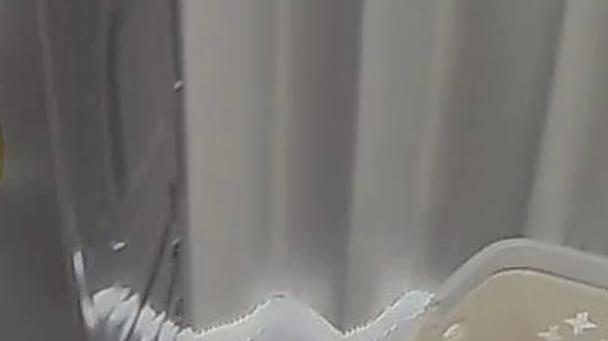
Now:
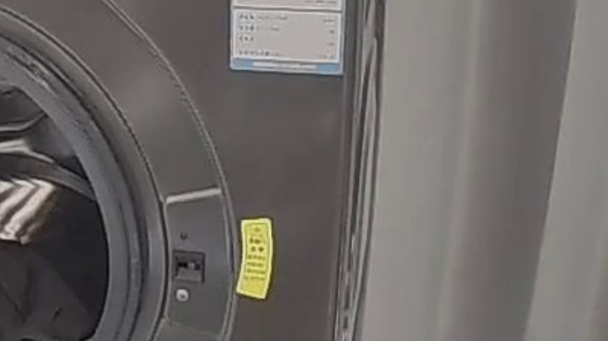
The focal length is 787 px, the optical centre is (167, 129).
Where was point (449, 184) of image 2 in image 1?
[267, 65]
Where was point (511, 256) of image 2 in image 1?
[333, 134]
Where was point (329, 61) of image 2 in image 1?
out of view
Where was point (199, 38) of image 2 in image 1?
out of view
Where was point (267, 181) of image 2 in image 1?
out of view
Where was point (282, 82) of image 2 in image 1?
out of view
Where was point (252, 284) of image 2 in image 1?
out of view
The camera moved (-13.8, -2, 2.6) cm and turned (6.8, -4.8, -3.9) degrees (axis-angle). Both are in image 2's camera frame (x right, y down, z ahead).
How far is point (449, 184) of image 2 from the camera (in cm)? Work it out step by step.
Match in image 1: (267, 65)
Lens distortion: too large to triangulate
Depth by eye ≈ 91.9 cm
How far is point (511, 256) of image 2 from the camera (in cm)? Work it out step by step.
Match in image 1: (333, 134)
Lens distortion: too large to triangulate
Depth by eye ≈ 89.7 cm
